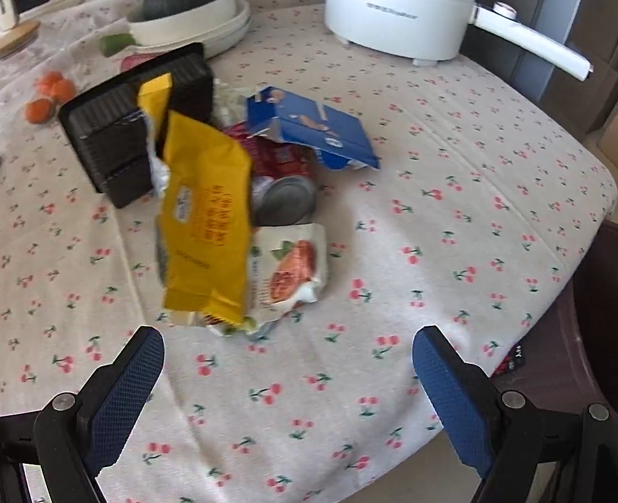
Let me know the depth of point (514, 120). Use a full sentence. -> The z-distance from the camera to point (514, 120) is 34.6 centimeters.
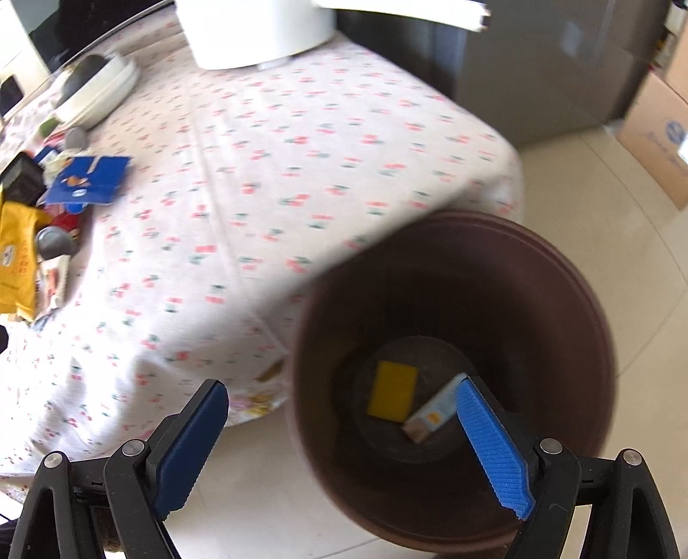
Let me know the depth of point (410, 172). Use a full sentence. -> The z-distance from the camera to point (410, 172) is 20.7 centimeters.
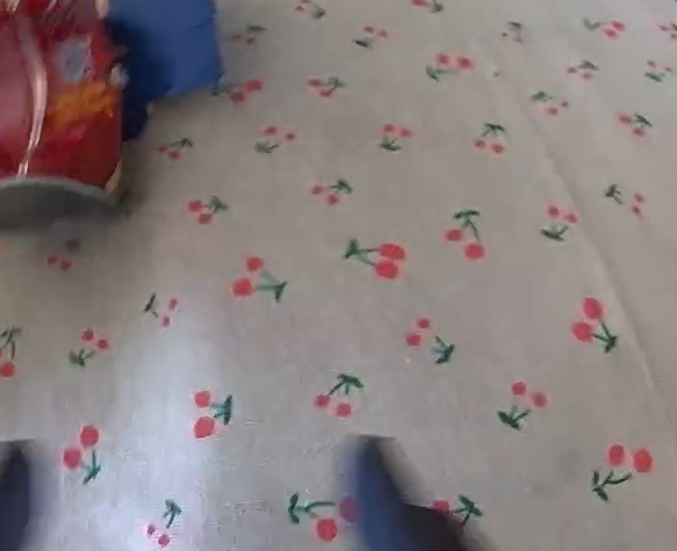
Let me know the depth of point (529, 250). Use a full sentence. -> The z-distance from the camera to point (529, 250) is 18.5 centimeters.
